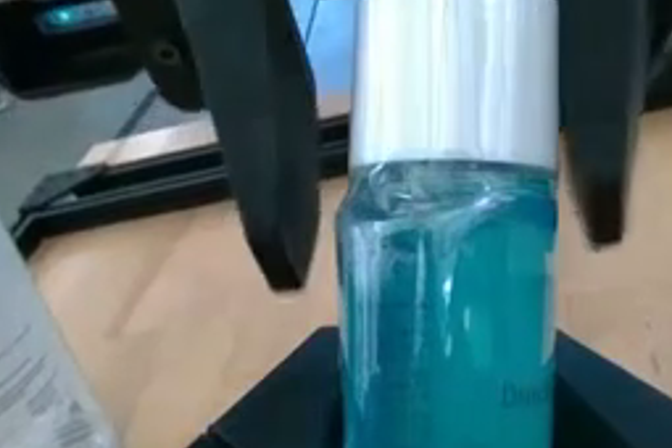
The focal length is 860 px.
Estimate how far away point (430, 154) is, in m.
0.082
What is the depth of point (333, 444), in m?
0.080
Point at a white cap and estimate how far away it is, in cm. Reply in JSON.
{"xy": [454, 30], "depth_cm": 8.4}
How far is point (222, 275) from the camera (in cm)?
55.6
